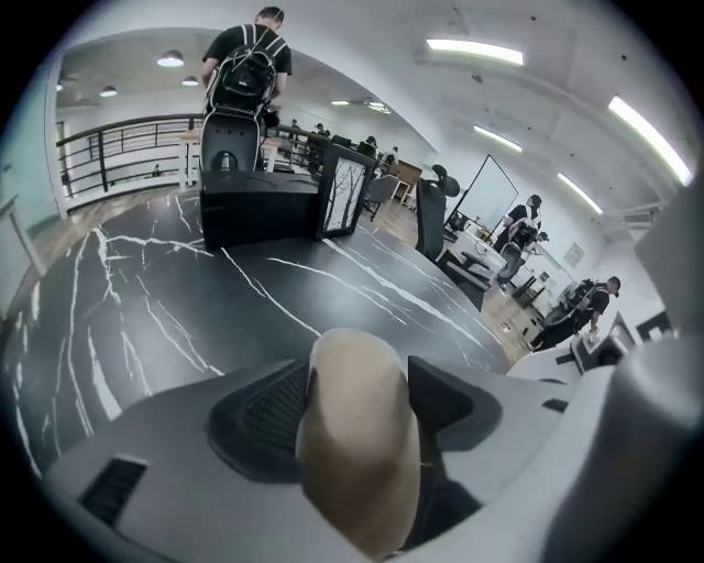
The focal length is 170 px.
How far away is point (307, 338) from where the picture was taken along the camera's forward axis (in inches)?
6.00

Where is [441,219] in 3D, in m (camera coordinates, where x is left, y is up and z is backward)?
(-0.628, 0.435, -1.093)

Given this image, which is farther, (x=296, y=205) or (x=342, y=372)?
(x=296, y=205)

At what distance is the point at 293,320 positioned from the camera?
0.525ft

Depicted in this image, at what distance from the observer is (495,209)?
6.890 ft

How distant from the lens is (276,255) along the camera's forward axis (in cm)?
21.9

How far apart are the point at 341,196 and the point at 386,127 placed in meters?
5.370

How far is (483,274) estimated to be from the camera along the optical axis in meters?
1.199

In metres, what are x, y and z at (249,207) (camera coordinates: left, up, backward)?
(0.134, 0.091, -0.180)

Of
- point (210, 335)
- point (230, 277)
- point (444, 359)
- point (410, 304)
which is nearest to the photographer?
point (210, 335)

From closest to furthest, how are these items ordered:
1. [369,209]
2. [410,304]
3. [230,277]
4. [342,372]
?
[342,372] < [230,277] < [410,304] < [369,209]

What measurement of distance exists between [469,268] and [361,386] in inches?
56.05

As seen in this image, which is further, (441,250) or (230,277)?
(441,250)

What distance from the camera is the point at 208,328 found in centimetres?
11.8

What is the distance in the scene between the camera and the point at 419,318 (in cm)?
23.4

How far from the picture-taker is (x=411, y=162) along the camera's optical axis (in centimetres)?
443.7

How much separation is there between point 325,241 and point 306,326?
0.174 metres

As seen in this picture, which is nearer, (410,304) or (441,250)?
(410,304)

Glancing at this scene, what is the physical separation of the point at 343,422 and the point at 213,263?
21.5cm

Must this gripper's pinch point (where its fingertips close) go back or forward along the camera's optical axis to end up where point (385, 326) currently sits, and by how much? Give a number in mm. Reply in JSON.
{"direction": "forward", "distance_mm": 91}

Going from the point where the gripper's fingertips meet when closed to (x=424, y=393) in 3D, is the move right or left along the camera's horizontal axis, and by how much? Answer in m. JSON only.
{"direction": "right", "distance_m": 0.026}

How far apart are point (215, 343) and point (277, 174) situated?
307mm

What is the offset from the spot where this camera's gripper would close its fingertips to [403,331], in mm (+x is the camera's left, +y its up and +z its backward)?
(-53, -14, -93)

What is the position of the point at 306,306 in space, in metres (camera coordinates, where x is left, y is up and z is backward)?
(0.054, -0.030, -0.179)

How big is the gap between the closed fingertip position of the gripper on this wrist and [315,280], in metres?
0.129

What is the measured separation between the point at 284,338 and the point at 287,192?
18.8 cm

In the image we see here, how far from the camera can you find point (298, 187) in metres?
0.240
